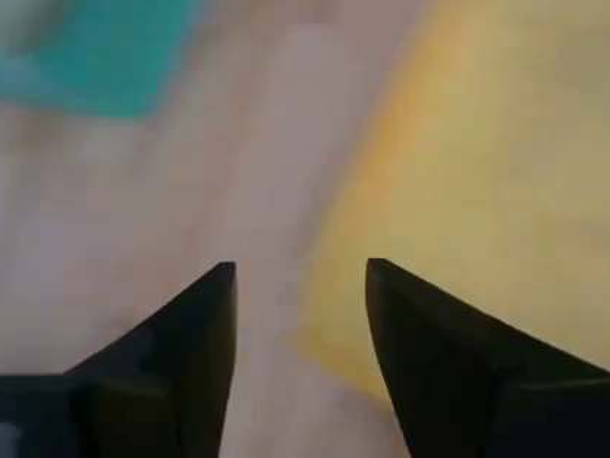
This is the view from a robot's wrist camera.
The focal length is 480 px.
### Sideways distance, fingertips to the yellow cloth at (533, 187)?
Maybe 81 millimetres right.

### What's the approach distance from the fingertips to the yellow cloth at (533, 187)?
Roughly 50 millimetres ahead of the tips.

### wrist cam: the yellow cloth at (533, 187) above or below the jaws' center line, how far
Moving 6 millimetres up aligns it.

